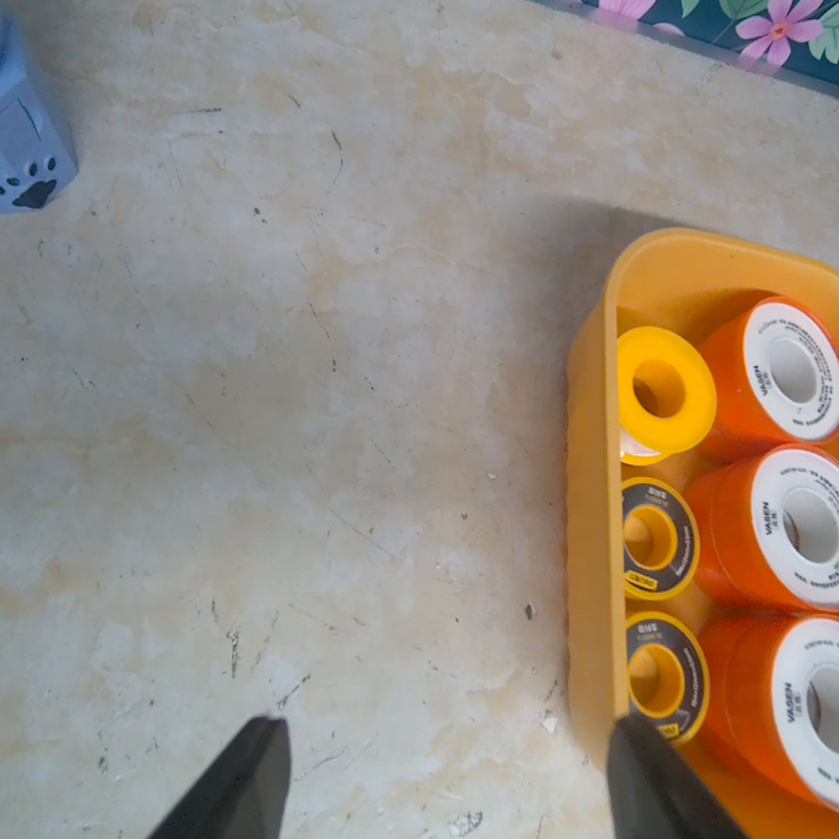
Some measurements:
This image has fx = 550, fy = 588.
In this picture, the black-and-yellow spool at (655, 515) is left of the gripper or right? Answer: right
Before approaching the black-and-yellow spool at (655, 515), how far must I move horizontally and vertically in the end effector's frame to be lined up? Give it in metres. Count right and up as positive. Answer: (0.096, -0.069)
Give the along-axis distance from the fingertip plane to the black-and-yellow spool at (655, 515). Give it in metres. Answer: 0.160
